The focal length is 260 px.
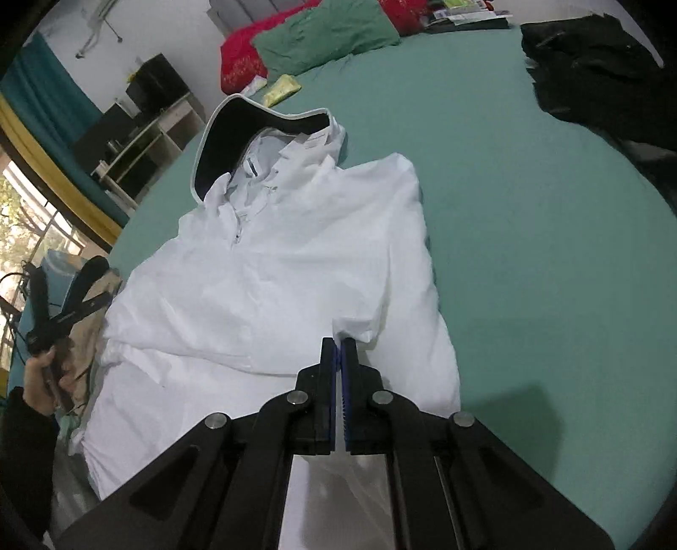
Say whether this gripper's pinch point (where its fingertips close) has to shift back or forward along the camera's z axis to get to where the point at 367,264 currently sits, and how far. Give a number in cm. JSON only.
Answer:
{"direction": "forward", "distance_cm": 3.4}

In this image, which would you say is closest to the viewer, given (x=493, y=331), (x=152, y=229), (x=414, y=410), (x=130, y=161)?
(x=414, y=410)

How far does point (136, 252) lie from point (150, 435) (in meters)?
0.42

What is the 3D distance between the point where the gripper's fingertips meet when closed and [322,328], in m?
0.03

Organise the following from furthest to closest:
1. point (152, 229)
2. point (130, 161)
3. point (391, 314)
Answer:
point (130, 161), point (152, 229), point (391, 314)

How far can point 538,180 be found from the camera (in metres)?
0.14

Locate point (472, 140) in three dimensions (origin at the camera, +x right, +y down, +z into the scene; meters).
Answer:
(0.125, -0.129, 0.190)

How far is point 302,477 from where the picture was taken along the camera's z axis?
11.7 centimetres

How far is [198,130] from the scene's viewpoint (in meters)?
1.56

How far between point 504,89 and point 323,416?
400 millimetres

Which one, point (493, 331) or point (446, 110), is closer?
point (493, 331)

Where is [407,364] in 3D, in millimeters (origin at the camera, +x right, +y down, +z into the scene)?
(37, 43, 125)

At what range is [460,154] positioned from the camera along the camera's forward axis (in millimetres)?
186

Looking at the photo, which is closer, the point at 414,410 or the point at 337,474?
the point at 414,410

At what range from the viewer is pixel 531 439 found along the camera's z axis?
0.08m

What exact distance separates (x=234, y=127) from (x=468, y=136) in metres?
0.32

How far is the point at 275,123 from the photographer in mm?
295

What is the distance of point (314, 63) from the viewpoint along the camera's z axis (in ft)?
2.35

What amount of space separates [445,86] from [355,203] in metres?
0.27

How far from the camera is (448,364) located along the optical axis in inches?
4.57

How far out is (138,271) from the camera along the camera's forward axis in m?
0.30

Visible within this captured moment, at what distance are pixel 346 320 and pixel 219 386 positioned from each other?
0.11 metres

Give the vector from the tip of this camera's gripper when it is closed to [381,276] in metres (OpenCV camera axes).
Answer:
(0.026, -0.039, 0.025)

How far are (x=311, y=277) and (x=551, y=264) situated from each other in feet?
0.51

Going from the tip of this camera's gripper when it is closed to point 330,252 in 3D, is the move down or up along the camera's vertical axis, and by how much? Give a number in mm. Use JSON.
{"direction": "up", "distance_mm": 56}

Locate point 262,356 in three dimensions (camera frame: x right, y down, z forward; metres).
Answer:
(-0.050, 0.052, 0.168)

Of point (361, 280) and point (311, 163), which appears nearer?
point (361, 280)
